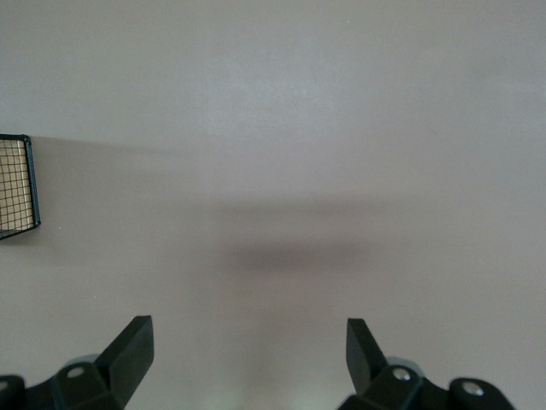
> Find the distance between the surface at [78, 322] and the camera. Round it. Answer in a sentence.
The camera sees the surface at [78, 322] at a depth of 24 inches.
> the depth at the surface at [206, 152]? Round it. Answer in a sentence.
The photo places the surface at [206, 152] at a depth of 22 inches.
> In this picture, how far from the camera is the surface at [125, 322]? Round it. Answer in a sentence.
The surface at [125, 322] appears at a camera distance of 24 inches.
